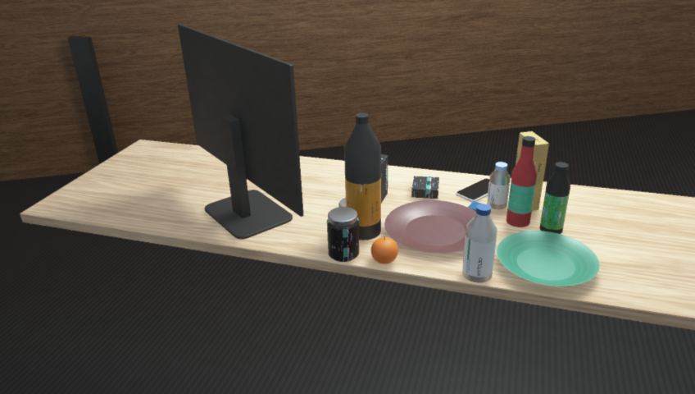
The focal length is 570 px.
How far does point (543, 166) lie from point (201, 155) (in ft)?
3.577

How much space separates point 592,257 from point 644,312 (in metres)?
0.172

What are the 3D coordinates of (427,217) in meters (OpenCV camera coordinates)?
(0.211, 0.053, 1.494)

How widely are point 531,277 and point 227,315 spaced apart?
1.633 m

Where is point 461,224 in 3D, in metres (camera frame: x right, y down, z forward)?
(0.292, 0.071, 1.456)

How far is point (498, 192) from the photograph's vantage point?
1.504 meters

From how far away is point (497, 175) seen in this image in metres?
1.492

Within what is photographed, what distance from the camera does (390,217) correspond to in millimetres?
1468

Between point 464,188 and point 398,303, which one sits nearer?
point 464,188

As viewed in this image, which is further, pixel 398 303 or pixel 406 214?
pixel 398 303

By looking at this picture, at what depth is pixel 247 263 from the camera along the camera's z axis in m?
2.889

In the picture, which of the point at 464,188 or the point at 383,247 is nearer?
the point at 383,247

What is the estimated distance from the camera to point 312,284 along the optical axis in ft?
8.913

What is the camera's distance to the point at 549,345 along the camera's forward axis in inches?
90.97

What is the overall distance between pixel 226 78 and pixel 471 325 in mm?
1582

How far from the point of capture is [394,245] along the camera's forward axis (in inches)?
51.03

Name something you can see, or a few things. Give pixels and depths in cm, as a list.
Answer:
- monitor (247,130): 136.7 cm
- bottle (364,177): 132.8 cm
- phone (474,190): 160.9 cm
- box (425,187): 159.3 cm

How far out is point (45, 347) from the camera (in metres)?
2.376
